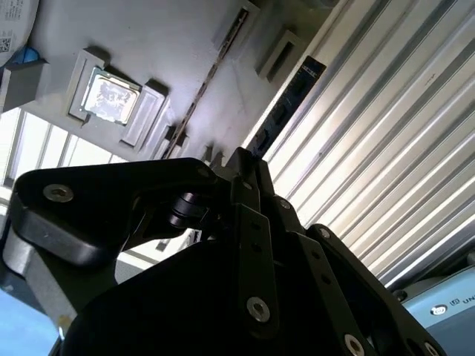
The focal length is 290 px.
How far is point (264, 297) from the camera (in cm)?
6.6
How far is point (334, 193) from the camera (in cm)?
28.4
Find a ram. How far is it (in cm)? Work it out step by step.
Pixel: (286, 104)
Edge pixels: (253, 154), (317, 61)
Apparent size = sqrt((317 - 253)**2 + (154 - 61)**2) = 113 px
Physical size ~ 5.4 cm
Distance from the camera = focal length * physical size / apparent size = 290 * 5.4 / 113 = 13.9 cm
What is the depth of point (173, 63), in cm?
21.6
